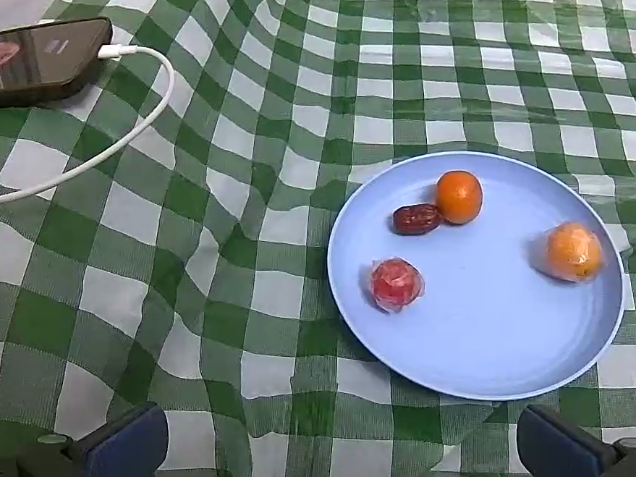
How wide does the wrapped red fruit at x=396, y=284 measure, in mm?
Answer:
Around 33 mm, I'd say.
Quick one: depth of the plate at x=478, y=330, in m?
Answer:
Somewhere near 0.331 m.
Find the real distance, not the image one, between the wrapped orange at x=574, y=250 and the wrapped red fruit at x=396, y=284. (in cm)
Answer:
They're about 12.0 cm apart.
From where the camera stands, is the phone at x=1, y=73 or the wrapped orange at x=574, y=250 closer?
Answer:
The phone is nearer the lens.
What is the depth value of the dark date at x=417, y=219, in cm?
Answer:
About 36.6 cm from the camera.
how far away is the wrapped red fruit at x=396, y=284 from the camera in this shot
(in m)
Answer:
0.323 m from the camera.
